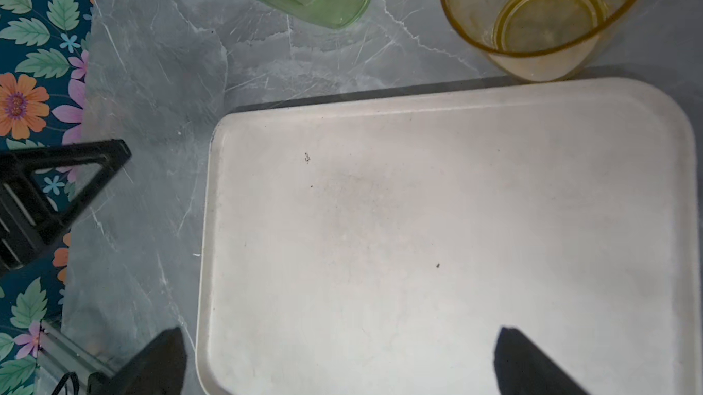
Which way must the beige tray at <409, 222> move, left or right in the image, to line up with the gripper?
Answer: left
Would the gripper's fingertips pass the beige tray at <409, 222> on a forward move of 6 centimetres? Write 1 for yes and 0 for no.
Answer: 0
